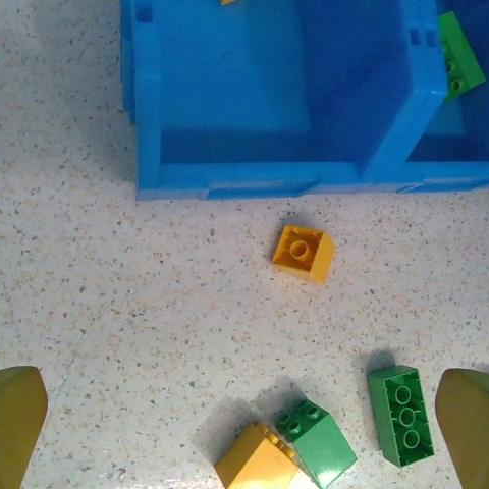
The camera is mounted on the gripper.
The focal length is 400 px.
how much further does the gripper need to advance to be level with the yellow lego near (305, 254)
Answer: 17.7cm
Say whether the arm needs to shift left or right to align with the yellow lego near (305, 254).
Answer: right
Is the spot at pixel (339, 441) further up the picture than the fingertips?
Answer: no
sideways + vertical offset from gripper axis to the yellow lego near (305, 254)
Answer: 4.5cm right, then 5.9cm down
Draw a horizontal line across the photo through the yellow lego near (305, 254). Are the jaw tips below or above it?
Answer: below
